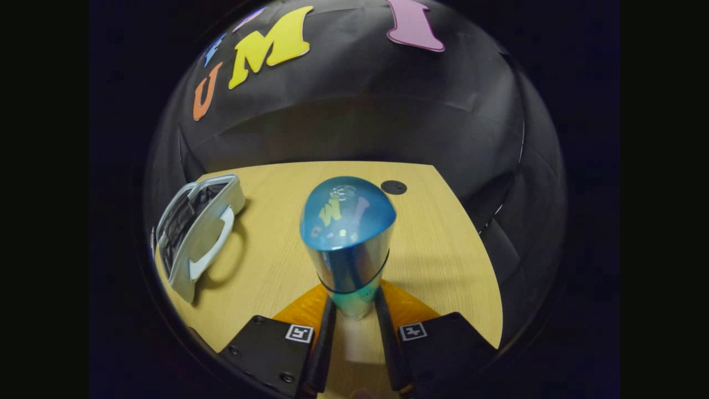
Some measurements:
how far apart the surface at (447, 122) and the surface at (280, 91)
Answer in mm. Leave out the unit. 521
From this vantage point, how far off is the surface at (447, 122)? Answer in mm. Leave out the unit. 422
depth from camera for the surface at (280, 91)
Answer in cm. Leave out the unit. 40.4
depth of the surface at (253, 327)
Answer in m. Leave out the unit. 0.068
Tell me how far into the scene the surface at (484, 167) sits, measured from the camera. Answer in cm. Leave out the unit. 49.5
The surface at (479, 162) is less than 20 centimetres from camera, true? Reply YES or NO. NO
